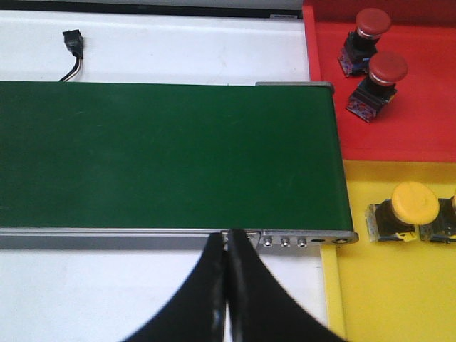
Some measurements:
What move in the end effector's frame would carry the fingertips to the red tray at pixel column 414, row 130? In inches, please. In the end effector's frame, the offset from the fingertips to the red tray at pixel column 414, row 130 is 8.4 in right, 1.5 in down and 11.8 in forward.
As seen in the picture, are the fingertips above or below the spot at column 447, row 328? The fingertips appear above the spot at column 447, row 328 in the picture.
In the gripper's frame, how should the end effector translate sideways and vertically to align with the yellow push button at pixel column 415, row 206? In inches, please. The in-plane displacement from the gripper axis to the yellow push button at pixel column 415, row 206 amounts to 6.0 in right and 2.5 in down.
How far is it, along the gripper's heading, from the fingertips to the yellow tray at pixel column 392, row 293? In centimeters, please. Close to 16.8 cm.
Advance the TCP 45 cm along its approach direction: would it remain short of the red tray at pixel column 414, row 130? No.
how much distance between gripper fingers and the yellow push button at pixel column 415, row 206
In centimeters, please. Around 23.1 cm to the yellow push button at pixel column 415, row 206.
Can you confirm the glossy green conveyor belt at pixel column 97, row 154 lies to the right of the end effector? No.
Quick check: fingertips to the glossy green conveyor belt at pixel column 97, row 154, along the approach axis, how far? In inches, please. I'd say 7.8 in.
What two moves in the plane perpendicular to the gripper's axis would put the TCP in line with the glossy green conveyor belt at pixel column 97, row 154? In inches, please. To line the gripper up with the glossy green conveyor belt at pixel column 97, row 154 in its own frame, it should move 4.7 in left and 1.3 in down.
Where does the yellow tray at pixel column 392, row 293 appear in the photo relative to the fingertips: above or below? The yellow tray at pixel column 392, row 293 appears below the fingertips in the photo.
